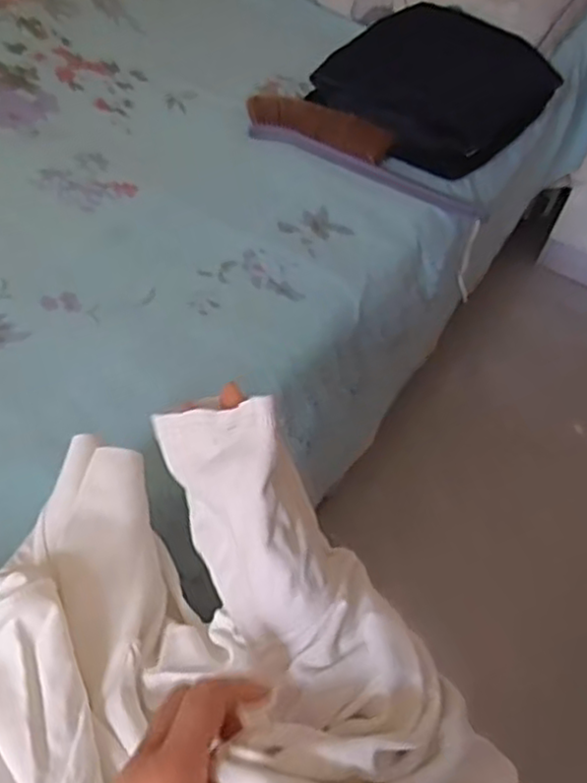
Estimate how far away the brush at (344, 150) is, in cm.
95.3
